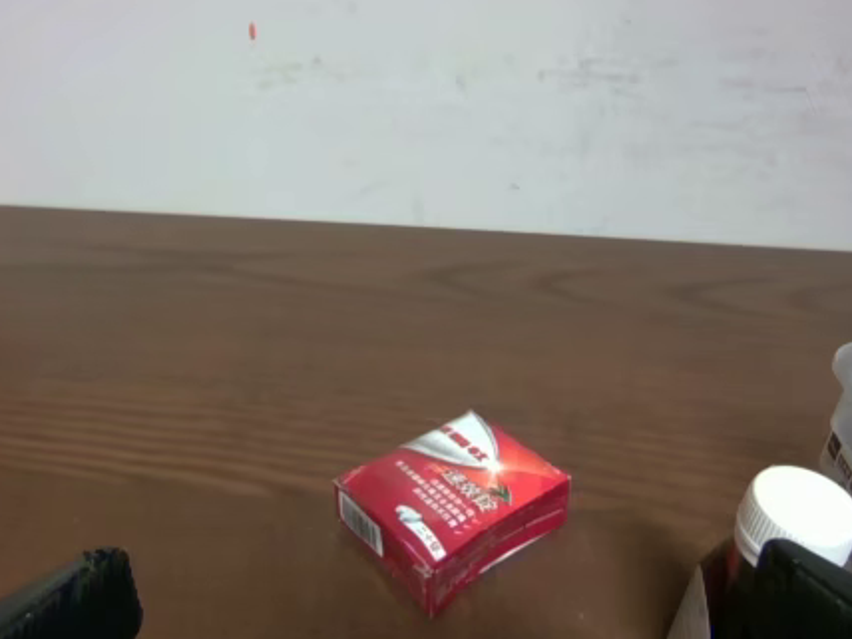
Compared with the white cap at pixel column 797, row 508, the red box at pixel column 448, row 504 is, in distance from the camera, farther.
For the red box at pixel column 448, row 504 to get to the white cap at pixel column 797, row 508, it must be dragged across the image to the right.
